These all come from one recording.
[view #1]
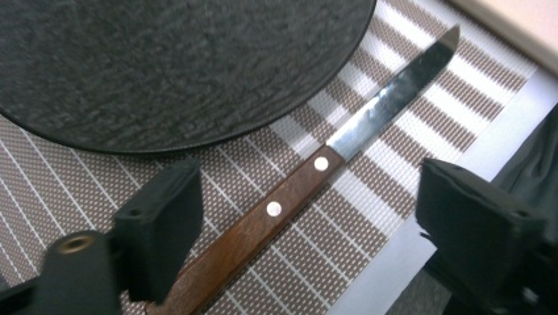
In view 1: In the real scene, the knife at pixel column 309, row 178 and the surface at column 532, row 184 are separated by twenty-four centimetres, point to point.
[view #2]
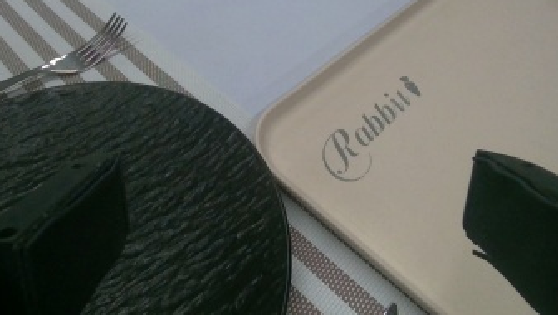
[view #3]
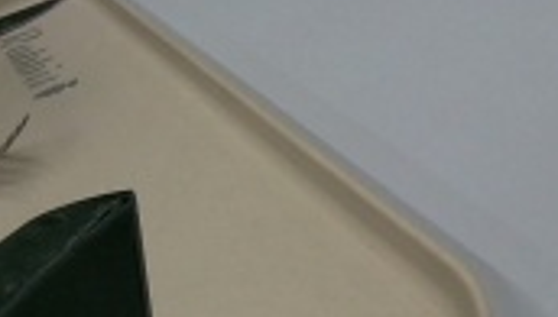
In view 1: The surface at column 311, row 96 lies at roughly twelve centimetres from the camera.
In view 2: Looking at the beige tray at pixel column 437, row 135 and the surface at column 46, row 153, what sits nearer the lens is the surface at column 46, row 153.
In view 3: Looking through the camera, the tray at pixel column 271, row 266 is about twenty centimetres away.
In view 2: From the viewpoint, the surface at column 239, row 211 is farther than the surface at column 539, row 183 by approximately ten centimetres.
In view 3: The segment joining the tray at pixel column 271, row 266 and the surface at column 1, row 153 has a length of fifteen centimetres.
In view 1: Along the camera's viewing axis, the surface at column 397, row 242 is twelve centimetres out.
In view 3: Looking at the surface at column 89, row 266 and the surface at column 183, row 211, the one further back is the surface at column 183, row 211.
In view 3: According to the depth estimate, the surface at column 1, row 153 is thirty centimetres from the camera.
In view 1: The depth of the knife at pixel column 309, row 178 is twelve centimetres.
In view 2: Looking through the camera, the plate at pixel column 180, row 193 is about nineteen centimetres away.
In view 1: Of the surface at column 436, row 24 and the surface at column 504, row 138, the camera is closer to the surface at column 504, row 138.
